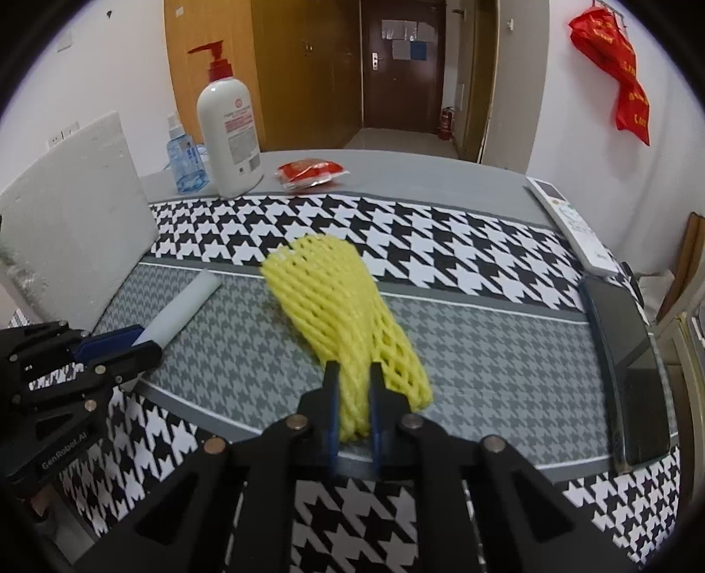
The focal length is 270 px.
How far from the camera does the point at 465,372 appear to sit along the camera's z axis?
137mm

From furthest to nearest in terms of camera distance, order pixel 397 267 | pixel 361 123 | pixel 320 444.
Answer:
1. pixel 361 123
2. pixel 397 267
3. pixel 320 444

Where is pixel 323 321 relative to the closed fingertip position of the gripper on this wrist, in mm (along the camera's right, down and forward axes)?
(-15, -26, 1)

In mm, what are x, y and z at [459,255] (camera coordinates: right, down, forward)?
(84, -35, 201)

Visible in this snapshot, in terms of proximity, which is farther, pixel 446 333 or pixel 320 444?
pixel 446 333

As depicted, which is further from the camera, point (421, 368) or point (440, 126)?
point (440, 126)

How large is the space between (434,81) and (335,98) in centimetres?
152.8

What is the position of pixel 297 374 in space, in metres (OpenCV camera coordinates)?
(-0.030, 0.040, 0.140)

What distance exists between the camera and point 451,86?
241.2 cm

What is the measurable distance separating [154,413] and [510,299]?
247 mm

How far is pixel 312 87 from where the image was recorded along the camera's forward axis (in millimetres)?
1483

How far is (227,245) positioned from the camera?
22.1cm

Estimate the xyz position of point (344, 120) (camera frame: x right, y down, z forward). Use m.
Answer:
(-0.088, -1.859, 2.356)

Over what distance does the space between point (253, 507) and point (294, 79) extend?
185.3 centimetres

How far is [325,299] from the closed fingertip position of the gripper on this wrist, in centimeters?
4.0

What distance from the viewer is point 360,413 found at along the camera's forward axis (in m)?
0.10

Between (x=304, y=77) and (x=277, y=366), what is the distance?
1.93 m

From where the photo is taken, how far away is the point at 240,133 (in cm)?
24.1

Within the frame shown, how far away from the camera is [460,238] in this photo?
21.5 cm

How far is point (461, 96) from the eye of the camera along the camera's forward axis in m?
2.13

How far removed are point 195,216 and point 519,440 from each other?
356 millimetres

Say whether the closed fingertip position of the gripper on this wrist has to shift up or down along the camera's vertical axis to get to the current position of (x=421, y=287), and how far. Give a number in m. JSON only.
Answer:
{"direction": "up", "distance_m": 0.045}

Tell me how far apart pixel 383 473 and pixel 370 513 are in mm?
55

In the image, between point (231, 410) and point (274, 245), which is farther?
point (274, 245)

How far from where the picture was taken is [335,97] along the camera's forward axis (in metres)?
1.94

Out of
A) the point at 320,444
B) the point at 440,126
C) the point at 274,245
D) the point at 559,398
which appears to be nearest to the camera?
the point at 320,444

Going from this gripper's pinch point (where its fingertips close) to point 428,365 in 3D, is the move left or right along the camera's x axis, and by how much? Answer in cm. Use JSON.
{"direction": "right", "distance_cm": 4.1}
